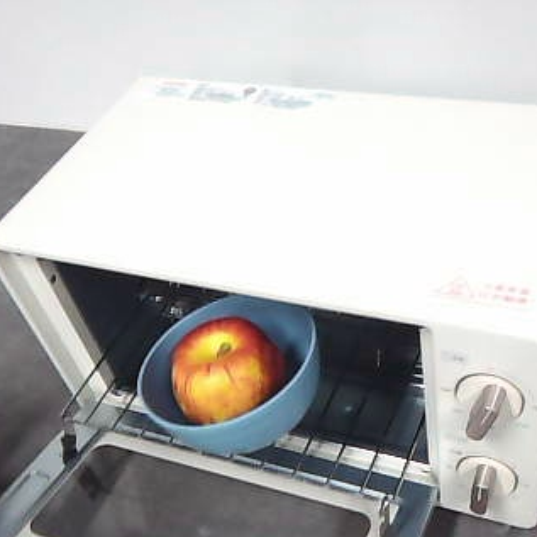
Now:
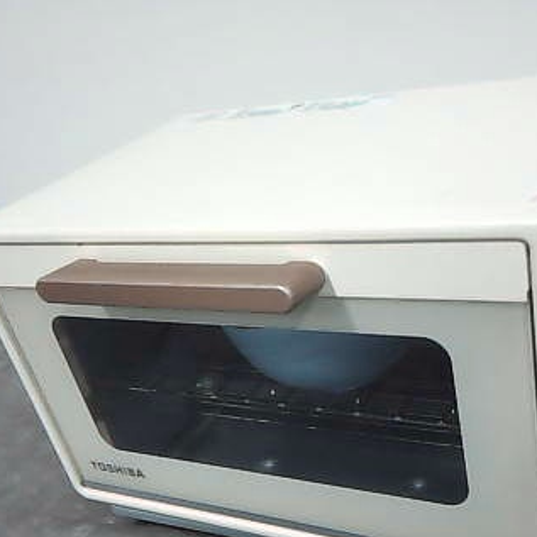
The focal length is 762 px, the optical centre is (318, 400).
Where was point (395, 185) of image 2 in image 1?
[340, 250]
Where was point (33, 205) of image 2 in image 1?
[42, 214]
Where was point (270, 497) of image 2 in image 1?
hidden
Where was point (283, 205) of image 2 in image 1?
[258, 261]
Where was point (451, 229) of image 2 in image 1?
[379, 313]
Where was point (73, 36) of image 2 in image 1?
out of view
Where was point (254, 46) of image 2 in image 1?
out of view
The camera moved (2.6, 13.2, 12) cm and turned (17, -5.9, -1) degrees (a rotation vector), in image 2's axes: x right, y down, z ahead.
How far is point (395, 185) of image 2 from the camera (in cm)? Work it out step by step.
Match in image 1: (340, 250)
Lens distortion: small
Without the rotation = (340, 250) rotated by (-17, 5.9, 1) degrees = (419, 479)
Parallax in y = 479 - 185 = 294 px
Pixels from centre = 479 - 400 = 79 px
Depth = (focal length × move down - pixels from centre × move ahead) / parallax = (762 × 13.2 - 79 × 12) / 294 = (10058.4 - 948) / 294 = 9110.4 / 294 = 31.0 cm
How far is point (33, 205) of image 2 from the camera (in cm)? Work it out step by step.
Match in image 1: (42, 214)
Lens distortion: small
Without the rotation = (42, 214) rotated by (-17, 5.9, 1) degrees = (136, 442)
Parallax in y = 442 - 205 = 237 px
Pixels from centre = 442 - 400 = 42 px
Depth = (focal length × move down - pixels from centre × move ahead) / parallax = (762 × 13.2 - 42 × 12) / 237 = (10058.4 - 504) / 237 = 9554.4 / 237 = 40.3 cm
